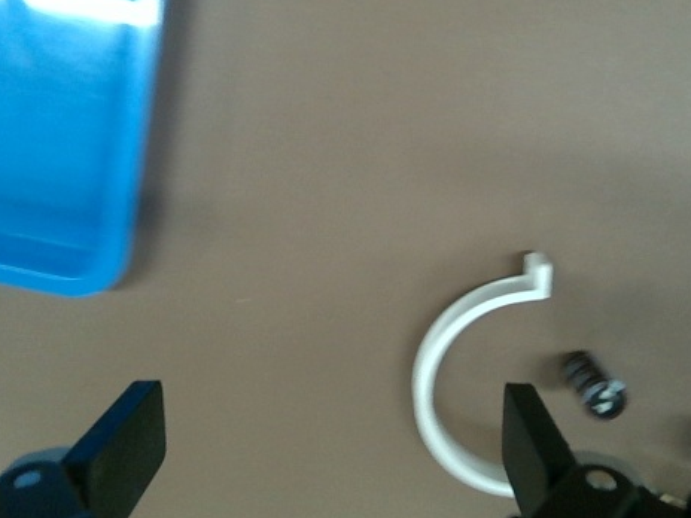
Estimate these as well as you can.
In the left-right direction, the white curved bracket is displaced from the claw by 3 in to the right.
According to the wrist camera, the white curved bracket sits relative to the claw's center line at 6 in down.
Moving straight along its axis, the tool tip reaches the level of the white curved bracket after 9 in.
